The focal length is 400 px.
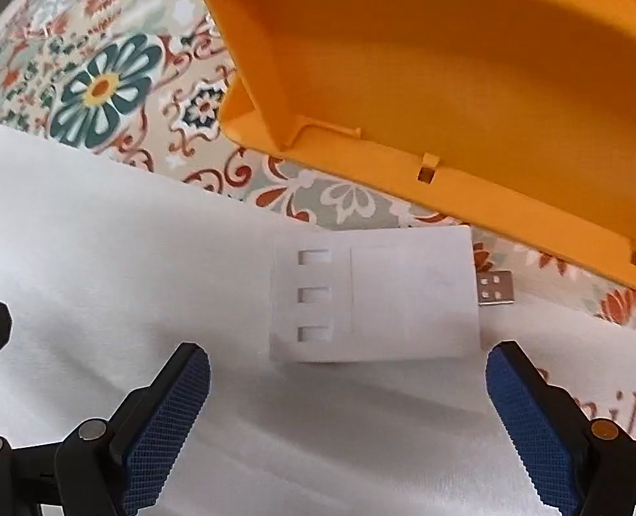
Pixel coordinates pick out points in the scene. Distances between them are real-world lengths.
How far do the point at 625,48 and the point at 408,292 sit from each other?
10.5 centimetres

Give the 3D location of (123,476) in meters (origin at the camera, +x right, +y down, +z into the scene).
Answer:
(-0.041, 0.045, 0.067)

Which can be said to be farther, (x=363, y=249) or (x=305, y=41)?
(x=363, y=249)

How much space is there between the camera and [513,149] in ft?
0.386

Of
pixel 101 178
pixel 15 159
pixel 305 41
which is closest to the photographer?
pixel 305 41

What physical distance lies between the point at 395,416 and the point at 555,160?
0.358ft

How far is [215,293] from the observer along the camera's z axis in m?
0.169

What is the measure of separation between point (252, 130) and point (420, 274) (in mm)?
94

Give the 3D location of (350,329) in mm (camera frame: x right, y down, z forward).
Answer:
(11, 25, 140)

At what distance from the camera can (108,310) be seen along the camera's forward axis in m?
0.177

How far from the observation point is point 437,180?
0.486 feet

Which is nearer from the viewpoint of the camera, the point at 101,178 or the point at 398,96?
the point at 398,96

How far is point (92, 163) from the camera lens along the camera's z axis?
0.204 meters

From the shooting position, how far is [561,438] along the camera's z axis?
6.7cm

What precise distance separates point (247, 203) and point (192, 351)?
8.6 cm

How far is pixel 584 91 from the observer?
0.076m

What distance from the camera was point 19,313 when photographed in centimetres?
18.7

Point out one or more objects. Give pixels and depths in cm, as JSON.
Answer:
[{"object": "metal plug", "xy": [496, 290], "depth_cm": 13.5}]
